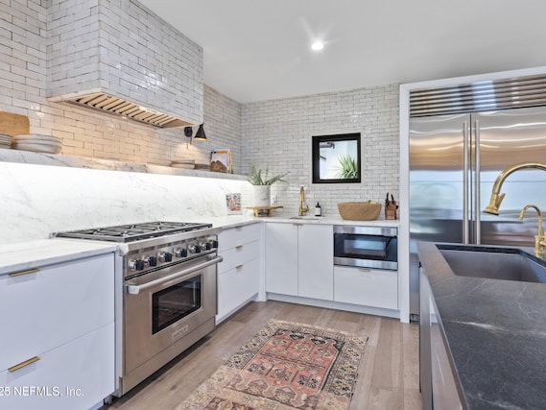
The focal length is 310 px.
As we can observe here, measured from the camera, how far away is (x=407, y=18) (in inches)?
89.6

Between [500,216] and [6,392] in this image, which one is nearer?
[6,392]

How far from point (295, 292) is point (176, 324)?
1.53 meters

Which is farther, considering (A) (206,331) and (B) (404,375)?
(A) (206,331)

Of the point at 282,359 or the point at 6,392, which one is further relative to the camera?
the point at 282,359

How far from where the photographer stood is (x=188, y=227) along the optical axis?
2.47 metres

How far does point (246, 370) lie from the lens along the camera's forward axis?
217cm

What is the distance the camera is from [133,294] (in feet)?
6.15

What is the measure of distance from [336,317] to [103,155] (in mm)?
2581

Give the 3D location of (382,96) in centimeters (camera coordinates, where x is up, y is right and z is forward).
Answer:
(130, 131, 366)

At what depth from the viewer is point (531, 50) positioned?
8.95ft

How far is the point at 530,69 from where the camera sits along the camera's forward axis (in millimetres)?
2649

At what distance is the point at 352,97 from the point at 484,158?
1676 millimetres

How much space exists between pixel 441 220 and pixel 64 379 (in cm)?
309

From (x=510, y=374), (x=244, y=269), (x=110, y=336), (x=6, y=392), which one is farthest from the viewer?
(x=244, y=269)

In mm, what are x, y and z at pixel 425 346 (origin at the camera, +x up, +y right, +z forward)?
(-698, 755, 1502)

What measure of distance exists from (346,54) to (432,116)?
1.02 meters

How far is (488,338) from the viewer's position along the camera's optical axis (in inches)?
23.7

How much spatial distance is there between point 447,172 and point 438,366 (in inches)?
90.9

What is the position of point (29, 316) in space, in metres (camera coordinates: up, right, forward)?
(-0.50, -1.10, 1.43)

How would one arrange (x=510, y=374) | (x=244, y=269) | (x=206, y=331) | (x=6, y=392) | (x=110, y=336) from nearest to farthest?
(x=510, y=374)
(x=6, y=392)
(x=110, y=336)
(x=206, y=331)
(x=244, y=269)

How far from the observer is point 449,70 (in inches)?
124

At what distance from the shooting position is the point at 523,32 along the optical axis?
7.94ft
